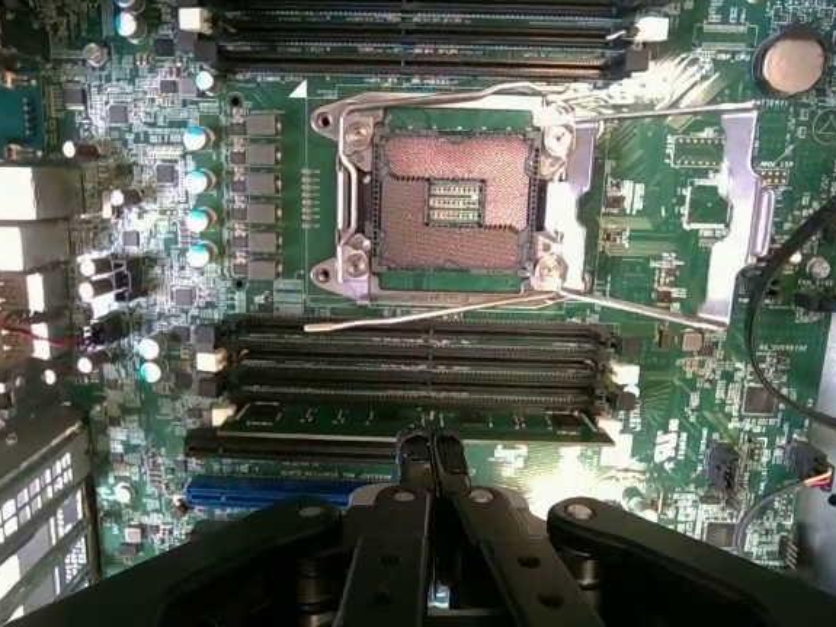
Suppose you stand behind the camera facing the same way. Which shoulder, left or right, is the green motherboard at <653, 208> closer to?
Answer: Right
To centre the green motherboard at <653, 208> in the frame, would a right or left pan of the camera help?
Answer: Right
